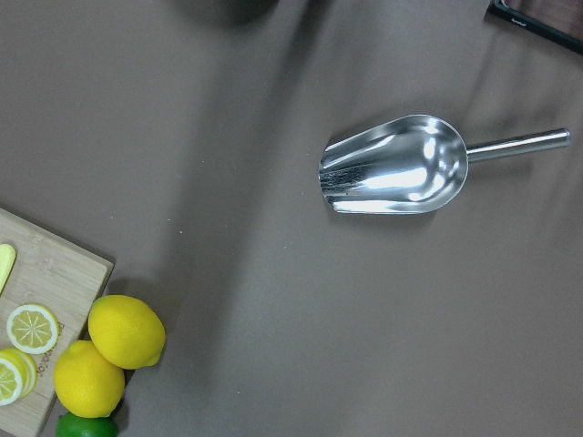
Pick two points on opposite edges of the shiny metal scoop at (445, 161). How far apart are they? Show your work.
Real size ≈ 8.2 cm
Endpoints: (430, 116), (456, 194)
Size in the image = sqrt((456 - 430)^2 + (194 - 116)^2) = 82 px
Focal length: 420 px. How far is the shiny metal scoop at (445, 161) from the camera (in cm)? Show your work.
Depth = focal length * real size / size in the image = 420 * 8.2 / 82 = 42.0 cm
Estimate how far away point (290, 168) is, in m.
0.463
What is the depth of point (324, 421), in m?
0.492
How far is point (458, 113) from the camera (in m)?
0.451
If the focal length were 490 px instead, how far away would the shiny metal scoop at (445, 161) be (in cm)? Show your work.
Depth = focal length * real size / size in the image = 490 * 8.2 / 82 = 49.0 cm
